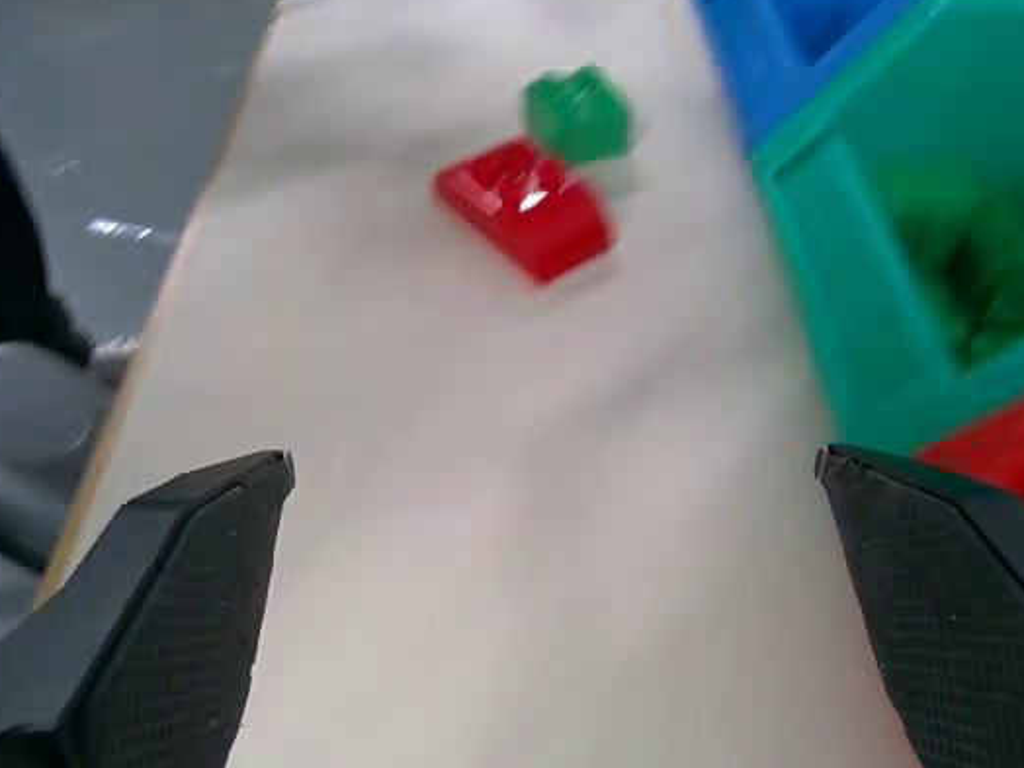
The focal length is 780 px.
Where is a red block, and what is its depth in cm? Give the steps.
Position in the image: (514, 194)
Endpoints: (494, 245), (561, 166)
Size in pixels = sqrt((561 - 494)^2 + (245 - 166)^2) = 104 px
Actual size: about 3.6 cm
Distance = focal length * actual size / size in pixels = 780 * 3.6 / 104 = 27.0 cm
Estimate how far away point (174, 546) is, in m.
0.07
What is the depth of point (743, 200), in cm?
26.9
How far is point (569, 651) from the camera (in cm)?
17.1
